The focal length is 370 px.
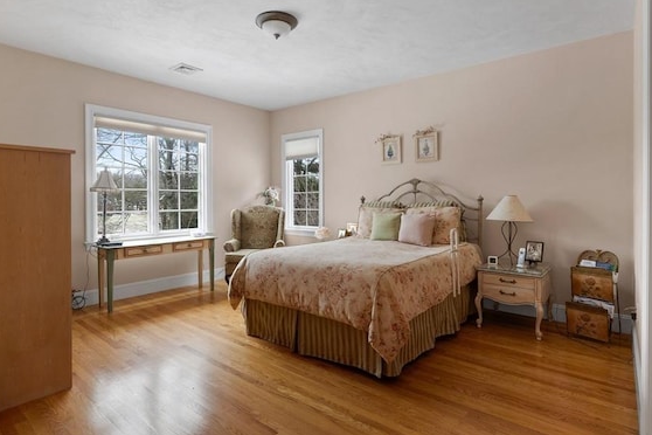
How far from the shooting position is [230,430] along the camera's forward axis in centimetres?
196

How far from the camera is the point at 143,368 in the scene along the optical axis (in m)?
2.66

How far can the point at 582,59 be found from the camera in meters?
3.35

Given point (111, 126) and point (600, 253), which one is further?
point (111, 126)

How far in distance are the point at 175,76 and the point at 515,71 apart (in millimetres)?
3751

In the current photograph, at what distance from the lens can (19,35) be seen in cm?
325

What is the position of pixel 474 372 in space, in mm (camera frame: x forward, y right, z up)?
(2580, 1020, -1057)

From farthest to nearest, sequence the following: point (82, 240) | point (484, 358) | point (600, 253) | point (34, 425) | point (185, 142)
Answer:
point (185, 142)
point (82, 240)
point (600, 253)
point (484, 358)
point (34, 425)

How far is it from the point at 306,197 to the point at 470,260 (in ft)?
9.42

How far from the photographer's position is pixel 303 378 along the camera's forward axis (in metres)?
2.53

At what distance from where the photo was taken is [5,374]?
84.2 inches

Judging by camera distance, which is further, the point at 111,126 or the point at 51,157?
the point at 111,126

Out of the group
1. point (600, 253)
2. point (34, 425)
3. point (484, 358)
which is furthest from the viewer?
point (600, 253)

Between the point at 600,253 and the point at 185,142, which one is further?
the point at 185,142

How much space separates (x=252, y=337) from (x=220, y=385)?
0.84 metres

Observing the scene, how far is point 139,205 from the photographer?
4.60 meters

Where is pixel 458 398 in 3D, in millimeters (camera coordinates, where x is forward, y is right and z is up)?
(2253, 791, -1074)

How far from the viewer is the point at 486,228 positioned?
3967mm

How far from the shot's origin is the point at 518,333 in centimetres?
330

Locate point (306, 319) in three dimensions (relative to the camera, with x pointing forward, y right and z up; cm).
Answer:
(288, -15, -78)

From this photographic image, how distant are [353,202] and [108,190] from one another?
2923 millimetres

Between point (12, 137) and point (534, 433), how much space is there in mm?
4764

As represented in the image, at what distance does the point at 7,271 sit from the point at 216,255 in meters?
3.34
